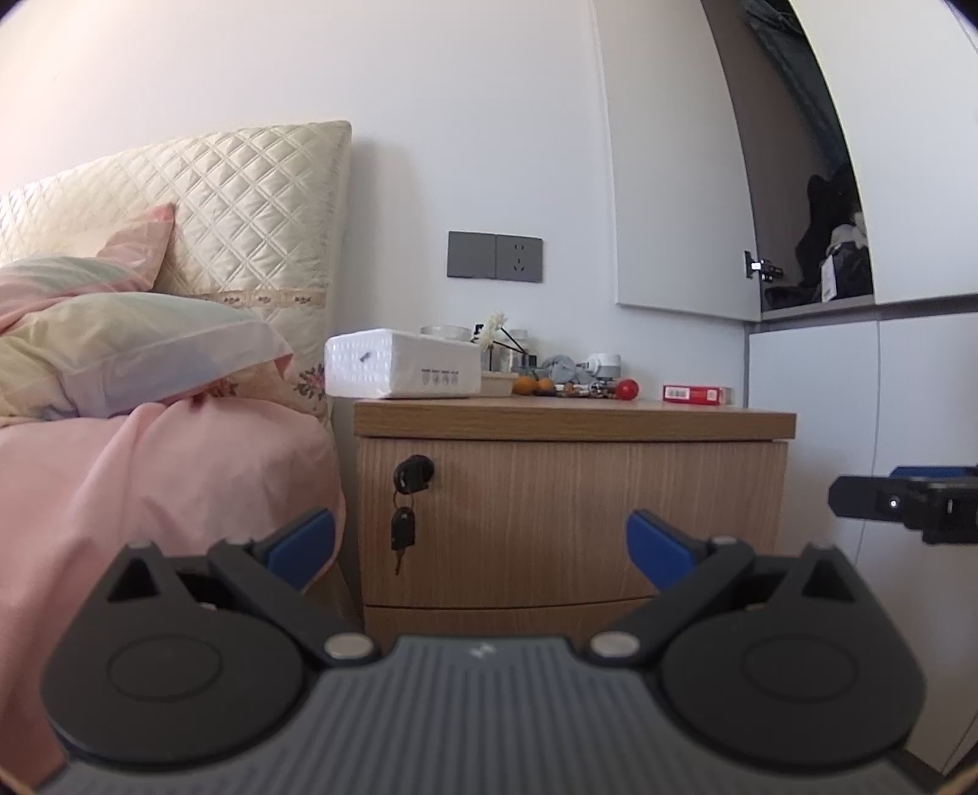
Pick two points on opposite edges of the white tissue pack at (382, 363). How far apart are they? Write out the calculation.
True size ≈ 15.9 cm
Edges: (324, 364), (480, 362)
Size in pixels = √((480 − 324)² + (364 − 362)²) = 156 px
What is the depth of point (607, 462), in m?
0.355
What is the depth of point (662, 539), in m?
0.110
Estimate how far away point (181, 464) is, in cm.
23.8
